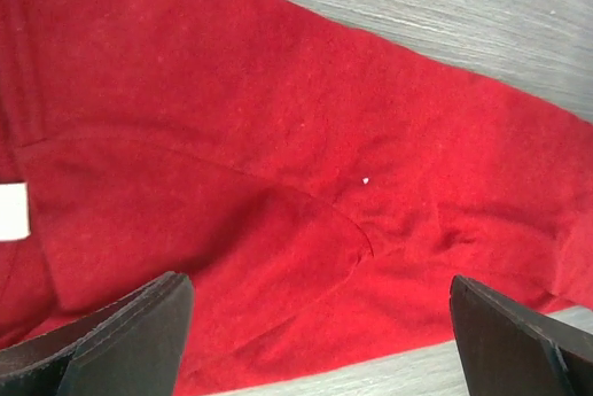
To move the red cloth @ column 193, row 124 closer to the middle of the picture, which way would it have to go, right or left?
right
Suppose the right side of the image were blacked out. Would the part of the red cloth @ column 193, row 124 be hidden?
no
